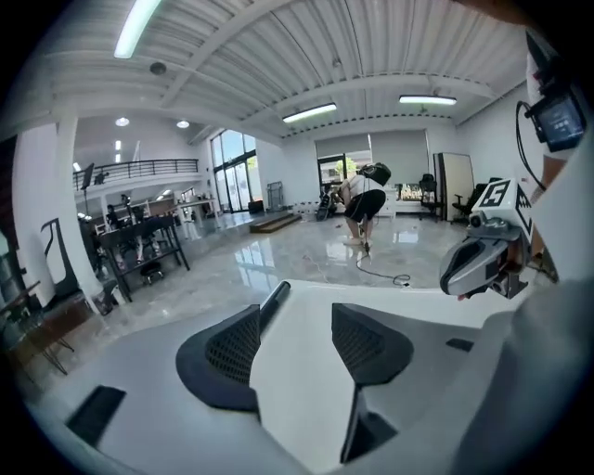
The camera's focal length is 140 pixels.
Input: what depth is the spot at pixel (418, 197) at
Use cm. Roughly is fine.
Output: I'd say 348 cm.
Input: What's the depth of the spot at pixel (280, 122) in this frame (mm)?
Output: 3303 mm.
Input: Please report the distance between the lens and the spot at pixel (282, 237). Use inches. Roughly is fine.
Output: Its depth is about 112 in.
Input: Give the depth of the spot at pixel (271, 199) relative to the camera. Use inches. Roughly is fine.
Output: 212 in, roughly.
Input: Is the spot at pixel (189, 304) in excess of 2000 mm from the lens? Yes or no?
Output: No.
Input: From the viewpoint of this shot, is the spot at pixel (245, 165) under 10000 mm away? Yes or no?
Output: Yes.
